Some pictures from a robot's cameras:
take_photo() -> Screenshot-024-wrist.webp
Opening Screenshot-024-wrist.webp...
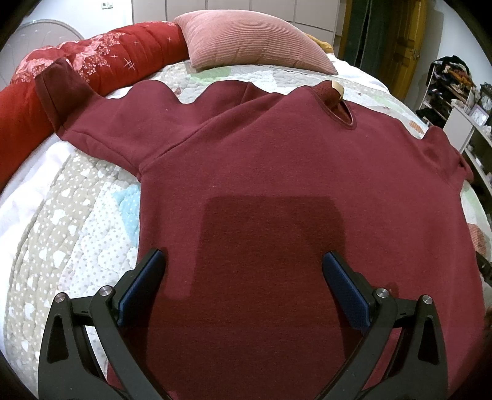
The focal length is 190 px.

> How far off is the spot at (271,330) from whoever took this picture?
Around 7.9 cm.
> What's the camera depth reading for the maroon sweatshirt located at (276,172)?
13.4 cm.
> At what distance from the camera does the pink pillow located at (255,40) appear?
30.2 cm or so.
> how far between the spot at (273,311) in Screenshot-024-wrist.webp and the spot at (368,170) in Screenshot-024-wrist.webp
It's about 14.7 cm.
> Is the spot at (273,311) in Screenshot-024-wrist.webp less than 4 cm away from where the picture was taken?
No
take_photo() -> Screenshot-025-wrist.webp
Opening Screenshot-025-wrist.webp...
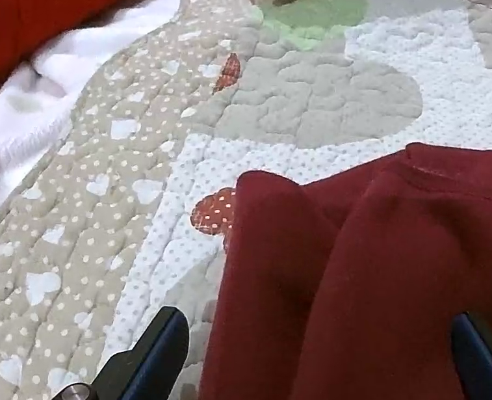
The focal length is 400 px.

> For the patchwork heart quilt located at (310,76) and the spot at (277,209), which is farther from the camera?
Farther: the patchwork heart quilt located at (310,76)
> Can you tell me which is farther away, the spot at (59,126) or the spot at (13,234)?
I think the spot at (59,126).
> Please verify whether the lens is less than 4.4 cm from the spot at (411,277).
No
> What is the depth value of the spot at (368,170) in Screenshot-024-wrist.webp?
Roughly 14.8 cm.
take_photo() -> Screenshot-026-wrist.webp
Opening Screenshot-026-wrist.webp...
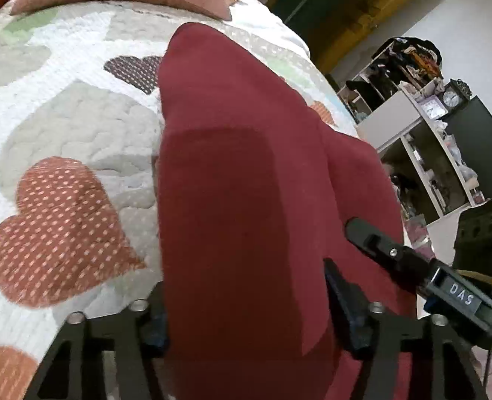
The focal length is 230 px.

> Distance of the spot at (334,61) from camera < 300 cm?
Yes
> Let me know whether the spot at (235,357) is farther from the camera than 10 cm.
No
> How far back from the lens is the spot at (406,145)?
Around 118.6 cm.
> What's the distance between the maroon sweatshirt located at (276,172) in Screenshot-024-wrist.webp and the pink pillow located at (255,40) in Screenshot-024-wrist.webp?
Approximately 36.8 cm.
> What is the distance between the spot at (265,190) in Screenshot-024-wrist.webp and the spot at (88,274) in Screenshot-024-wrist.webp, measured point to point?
It comes to 13.7 cm.
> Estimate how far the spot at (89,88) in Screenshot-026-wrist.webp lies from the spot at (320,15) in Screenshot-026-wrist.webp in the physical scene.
Close to 311.9 cm.
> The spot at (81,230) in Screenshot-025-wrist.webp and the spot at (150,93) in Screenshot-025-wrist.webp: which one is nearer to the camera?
Looks like the spot at (81,230) in Screenshot-025-wrist.webp.
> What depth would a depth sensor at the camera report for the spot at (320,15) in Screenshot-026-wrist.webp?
About 207.9 cm.
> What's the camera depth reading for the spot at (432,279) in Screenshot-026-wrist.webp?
Depth: 9.3 cm.
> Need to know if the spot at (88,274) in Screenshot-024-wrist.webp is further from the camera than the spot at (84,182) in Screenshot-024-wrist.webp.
No
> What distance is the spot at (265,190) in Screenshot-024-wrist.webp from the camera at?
About 12.6 cm.
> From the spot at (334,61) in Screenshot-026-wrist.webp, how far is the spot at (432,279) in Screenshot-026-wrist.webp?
It comes to 260.2 cm.
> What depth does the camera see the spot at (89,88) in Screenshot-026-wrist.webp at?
Close to 14.5 cm.
